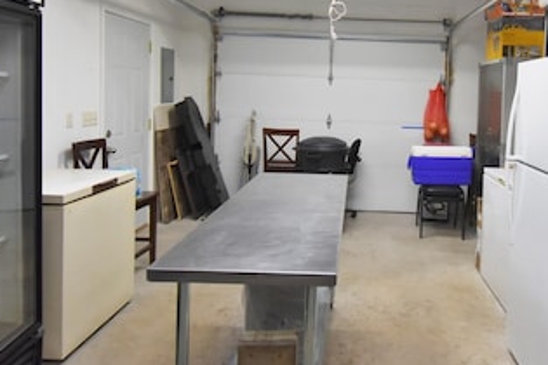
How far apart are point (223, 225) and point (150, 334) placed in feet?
4.27

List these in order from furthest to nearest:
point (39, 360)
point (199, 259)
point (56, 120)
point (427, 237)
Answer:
point (427, 237)
point (56, 120)
point (39, 360)
point (199, 259)

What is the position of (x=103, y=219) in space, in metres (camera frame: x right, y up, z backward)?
(-0.96, -0.19, -3.07)

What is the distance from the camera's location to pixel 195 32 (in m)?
5.74

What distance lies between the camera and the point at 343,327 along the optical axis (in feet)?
10.1

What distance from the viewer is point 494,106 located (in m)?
4.29

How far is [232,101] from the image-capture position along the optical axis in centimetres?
593

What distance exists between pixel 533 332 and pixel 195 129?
3.98 metres

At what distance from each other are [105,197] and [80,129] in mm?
1029

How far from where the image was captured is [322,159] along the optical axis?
5227 millimetres

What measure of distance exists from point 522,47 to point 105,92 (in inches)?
146

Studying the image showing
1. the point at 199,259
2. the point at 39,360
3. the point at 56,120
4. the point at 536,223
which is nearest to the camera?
the point at 199,259

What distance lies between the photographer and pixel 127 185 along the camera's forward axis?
10.9ft

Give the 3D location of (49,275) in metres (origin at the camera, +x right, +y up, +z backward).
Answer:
(-1.10, -0.44, -2.77)

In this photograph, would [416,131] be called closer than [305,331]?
No

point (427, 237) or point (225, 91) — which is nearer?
point (427, 237)

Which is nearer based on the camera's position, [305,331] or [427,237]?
[305,331]

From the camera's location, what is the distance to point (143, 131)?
4.94 meters

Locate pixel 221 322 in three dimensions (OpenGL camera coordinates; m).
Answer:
(-0.28, -0.84, -3.21)

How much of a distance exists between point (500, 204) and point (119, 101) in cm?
330

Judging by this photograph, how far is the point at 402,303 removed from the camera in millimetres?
3350

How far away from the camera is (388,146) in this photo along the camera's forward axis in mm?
5646

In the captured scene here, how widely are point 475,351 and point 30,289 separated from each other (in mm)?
2324
